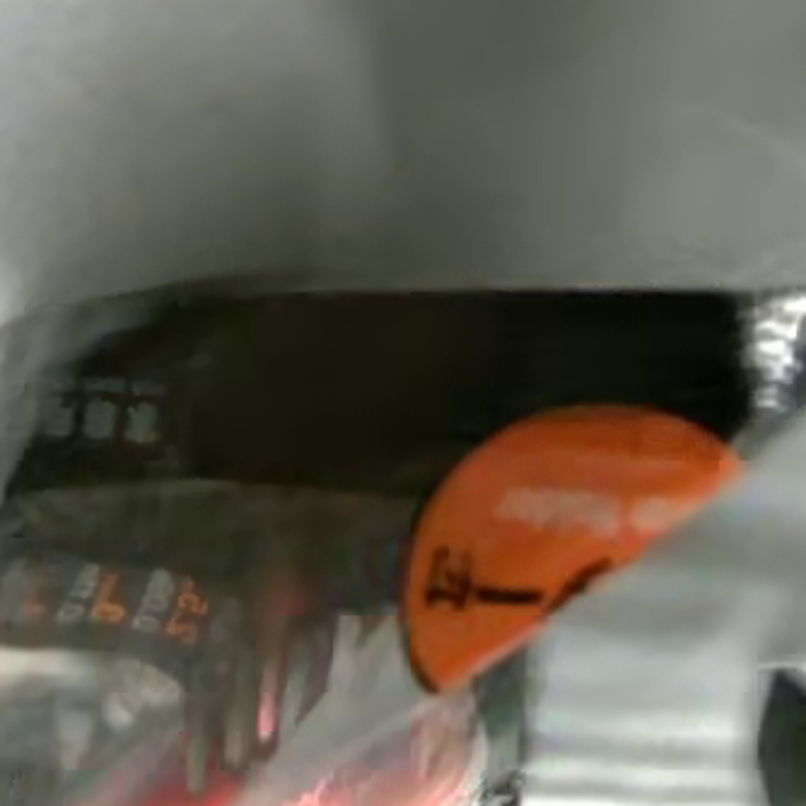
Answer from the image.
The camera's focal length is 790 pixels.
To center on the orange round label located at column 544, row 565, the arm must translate right.
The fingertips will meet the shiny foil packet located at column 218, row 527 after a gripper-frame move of 1.5 cm left, 3.7 cm up and 1.6 cm back.
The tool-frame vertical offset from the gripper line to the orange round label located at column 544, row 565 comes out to 3.3 cm up.
